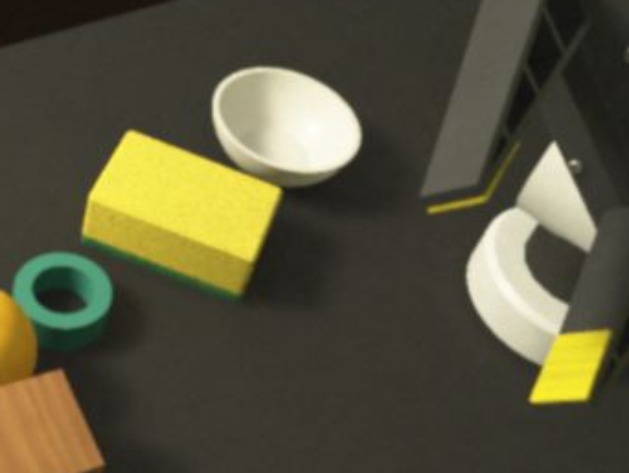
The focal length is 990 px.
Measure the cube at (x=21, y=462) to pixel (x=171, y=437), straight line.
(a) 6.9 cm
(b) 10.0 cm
(b)
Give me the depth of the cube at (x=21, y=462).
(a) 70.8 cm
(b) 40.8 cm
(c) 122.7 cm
(b)
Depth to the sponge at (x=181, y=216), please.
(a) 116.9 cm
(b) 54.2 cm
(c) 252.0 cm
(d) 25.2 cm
(b)
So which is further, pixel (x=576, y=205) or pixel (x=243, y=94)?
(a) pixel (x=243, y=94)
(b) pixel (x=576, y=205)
(a)
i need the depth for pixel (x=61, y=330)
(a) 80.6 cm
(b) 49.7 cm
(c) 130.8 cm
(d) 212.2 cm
(b)
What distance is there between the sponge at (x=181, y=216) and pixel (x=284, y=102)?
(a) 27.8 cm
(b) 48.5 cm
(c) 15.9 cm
(c)
